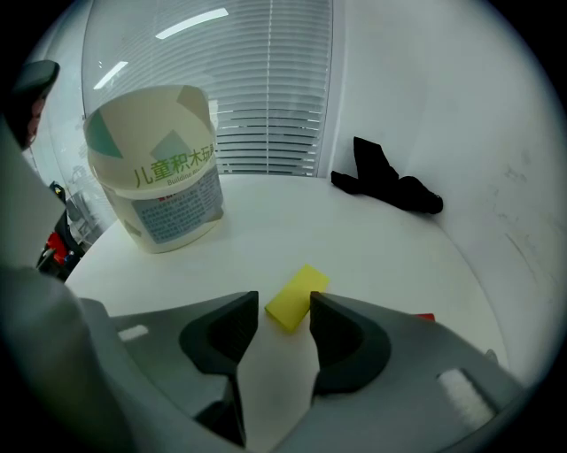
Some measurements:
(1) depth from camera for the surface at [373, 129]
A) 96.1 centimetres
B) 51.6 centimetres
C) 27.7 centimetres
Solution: C)
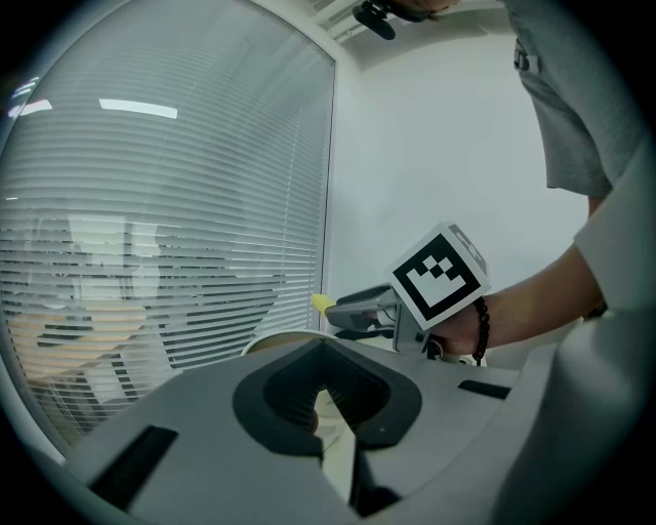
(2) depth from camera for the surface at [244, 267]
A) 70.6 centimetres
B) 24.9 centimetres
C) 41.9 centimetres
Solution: C)
